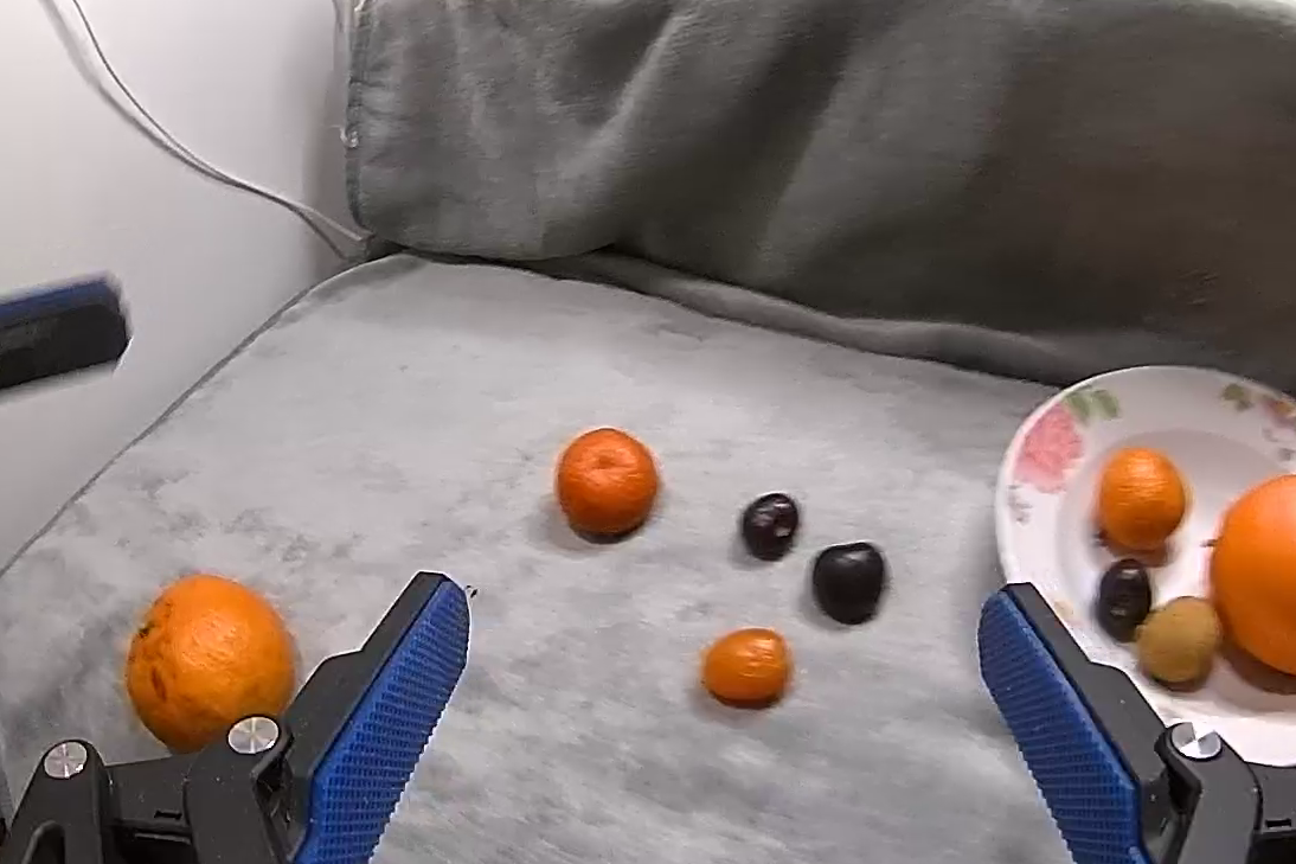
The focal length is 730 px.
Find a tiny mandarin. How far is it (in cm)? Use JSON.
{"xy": [745, 667], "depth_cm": 21.2}
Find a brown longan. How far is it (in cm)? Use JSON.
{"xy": [1178, 641], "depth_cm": 18.4}
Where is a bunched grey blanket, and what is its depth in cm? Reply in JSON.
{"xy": [950, 115], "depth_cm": 26.8}
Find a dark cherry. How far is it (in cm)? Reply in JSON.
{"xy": [1123, 596], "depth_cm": 20.5}
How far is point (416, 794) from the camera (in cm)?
19.5
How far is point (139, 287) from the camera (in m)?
0.355
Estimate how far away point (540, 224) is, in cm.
40.9
